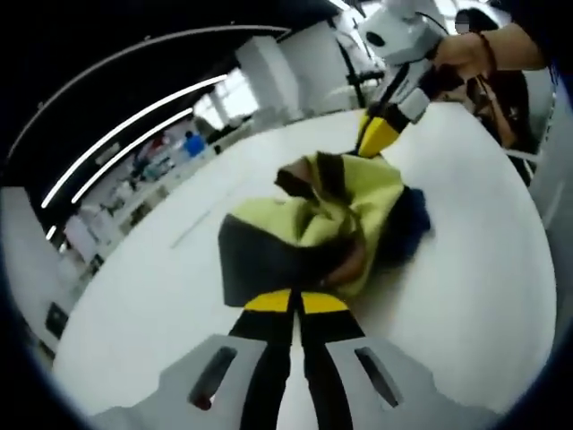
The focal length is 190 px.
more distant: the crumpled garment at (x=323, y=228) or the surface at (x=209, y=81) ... surface at (x=209, y=81)
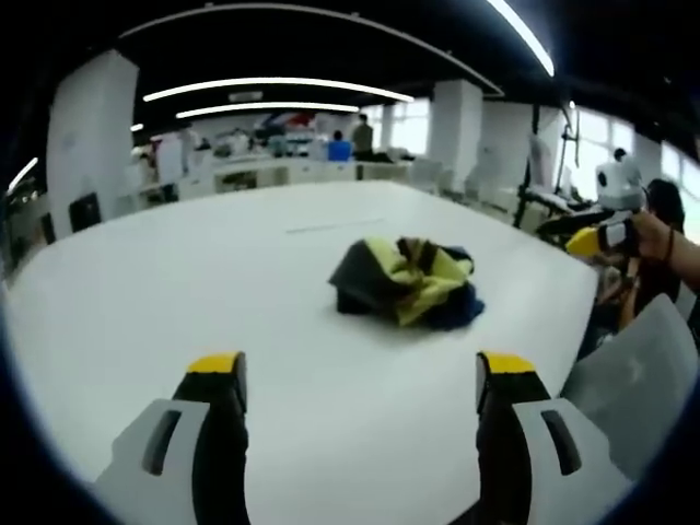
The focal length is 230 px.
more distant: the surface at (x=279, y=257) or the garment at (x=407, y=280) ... surface at (x=279, y=257)
